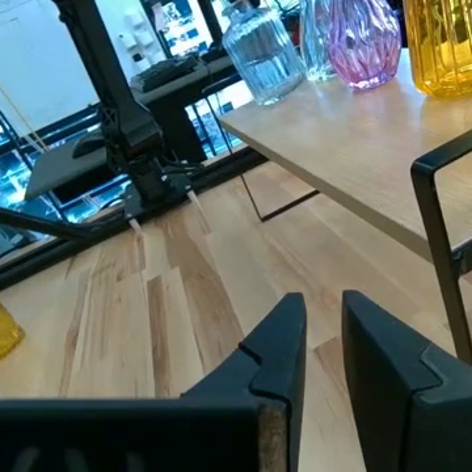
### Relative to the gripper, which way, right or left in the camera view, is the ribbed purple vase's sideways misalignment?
right

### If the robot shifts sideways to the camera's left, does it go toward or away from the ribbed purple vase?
away from

